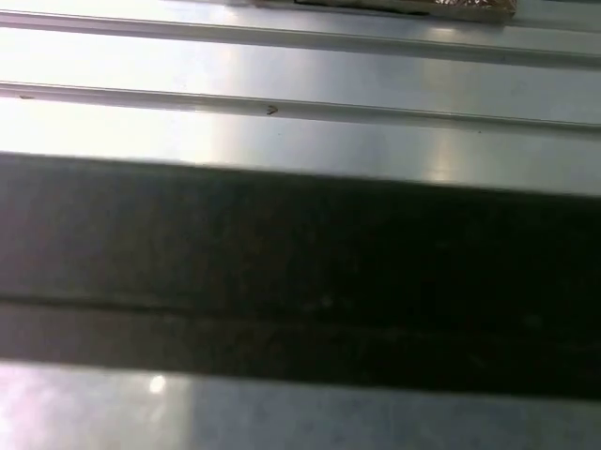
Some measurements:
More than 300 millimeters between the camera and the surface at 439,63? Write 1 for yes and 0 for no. 0
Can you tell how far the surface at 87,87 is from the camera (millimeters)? approximately 199 millimeters
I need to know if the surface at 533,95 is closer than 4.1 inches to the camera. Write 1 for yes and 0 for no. 0
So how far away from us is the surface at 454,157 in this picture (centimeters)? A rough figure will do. approximately 20 centimeters
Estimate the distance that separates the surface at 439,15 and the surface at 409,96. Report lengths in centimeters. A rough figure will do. approximately 5 centimeters
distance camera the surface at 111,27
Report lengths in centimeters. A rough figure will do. approximately 20 centimeters
